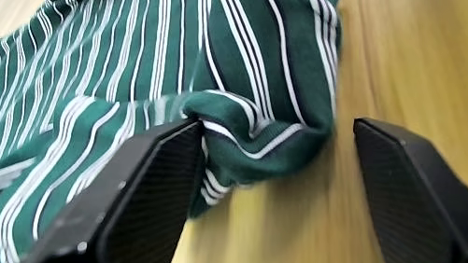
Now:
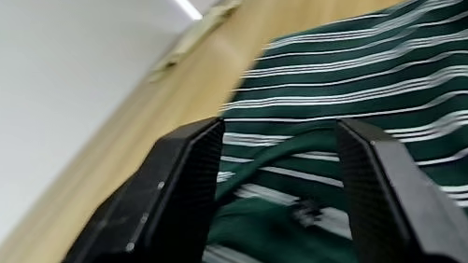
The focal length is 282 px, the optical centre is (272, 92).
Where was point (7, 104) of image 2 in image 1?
out of view
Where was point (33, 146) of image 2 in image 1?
out of view
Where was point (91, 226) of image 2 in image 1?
on the gripper
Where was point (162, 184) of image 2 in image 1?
on the gripper
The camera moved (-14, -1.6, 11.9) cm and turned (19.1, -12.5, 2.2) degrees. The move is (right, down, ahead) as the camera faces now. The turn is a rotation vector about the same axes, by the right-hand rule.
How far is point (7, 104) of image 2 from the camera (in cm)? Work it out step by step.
Same point in image 1: out of view, so can't triangulate
Estimated depth ≈ 57.4 cm
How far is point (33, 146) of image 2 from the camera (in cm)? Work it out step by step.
Same point in image 1: out of view, so can't triangulate
Estimated depth ≈ 59.3 cm
